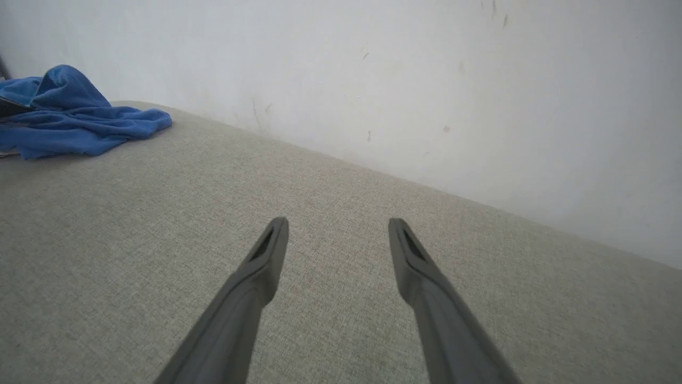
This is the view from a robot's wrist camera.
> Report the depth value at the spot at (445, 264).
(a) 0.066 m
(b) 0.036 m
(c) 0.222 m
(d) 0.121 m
(c)
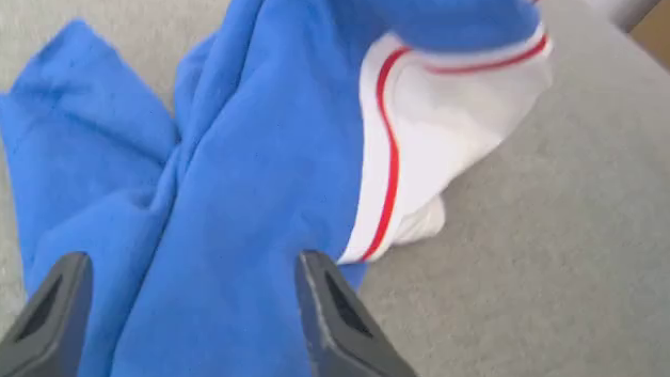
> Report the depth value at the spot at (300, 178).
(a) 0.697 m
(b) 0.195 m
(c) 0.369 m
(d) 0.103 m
(b)
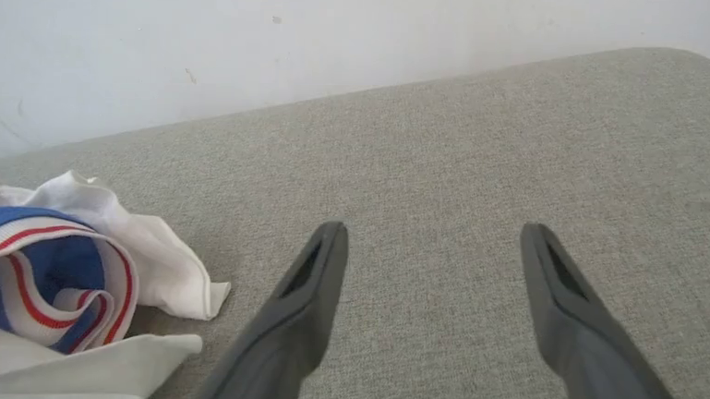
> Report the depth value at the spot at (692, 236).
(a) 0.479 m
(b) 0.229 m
(b)
